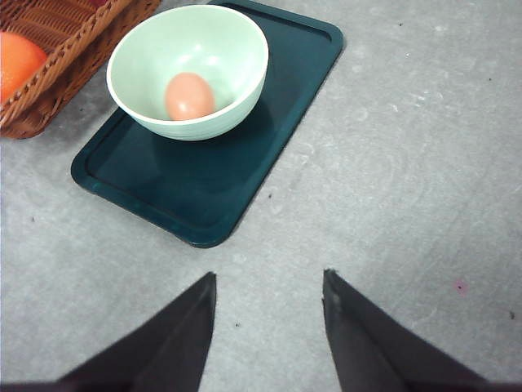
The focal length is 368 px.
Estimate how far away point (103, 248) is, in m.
0.301
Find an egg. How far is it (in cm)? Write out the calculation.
Location: (189, 96)
Endpoints: (165, 99), (211, 92)
Span in the image = √((211 - 165)² + (99 - 92)²) = 47 px
True span ≈ 4.0 cm
Depth = focal length × true span / span in the image = 368 × 4.0 / 47 = 31.3 cm
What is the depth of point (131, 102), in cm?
30.3
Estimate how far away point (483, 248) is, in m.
0.281
